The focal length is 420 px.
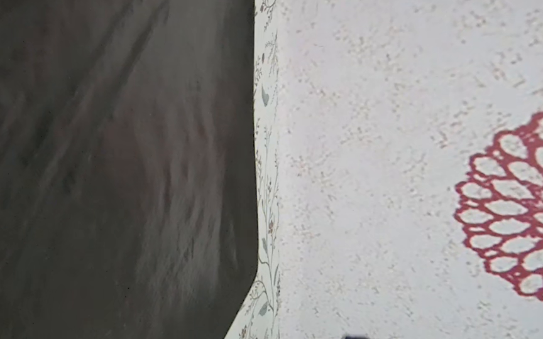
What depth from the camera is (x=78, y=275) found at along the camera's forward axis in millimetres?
133

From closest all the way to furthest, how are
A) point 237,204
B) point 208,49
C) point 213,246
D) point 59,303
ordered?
point 59,303
point 208,49
point 213,246
point 237,204

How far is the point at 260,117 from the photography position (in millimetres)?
430

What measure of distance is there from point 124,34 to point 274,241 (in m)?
0.42

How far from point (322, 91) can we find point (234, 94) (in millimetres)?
280

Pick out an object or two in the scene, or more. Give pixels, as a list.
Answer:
- top dark plate (68, 138)

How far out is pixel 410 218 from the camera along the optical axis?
0.55 m

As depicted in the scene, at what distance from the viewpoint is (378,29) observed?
0.46 m

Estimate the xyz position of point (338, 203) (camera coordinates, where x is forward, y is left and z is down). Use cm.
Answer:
(57.0, -7.3, 3.7)

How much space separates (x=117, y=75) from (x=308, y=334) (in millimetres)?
608

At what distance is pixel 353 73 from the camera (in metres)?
0.49

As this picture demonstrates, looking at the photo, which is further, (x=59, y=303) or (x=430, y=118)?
(x=430, y=118)

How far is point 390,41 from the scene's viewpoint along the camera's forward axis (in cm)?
46.6

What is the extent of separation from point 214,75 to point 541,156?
375 millimetres

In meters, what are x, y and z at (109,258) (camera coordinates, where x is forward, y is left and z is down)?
(0.149, 0.059, 0.031)

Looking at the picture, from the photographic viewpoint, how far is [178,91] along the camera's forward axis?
0.594ft

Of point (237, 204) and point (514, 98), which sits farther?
point (514, 98)

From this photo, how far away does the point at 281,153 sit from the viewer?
0.56 m
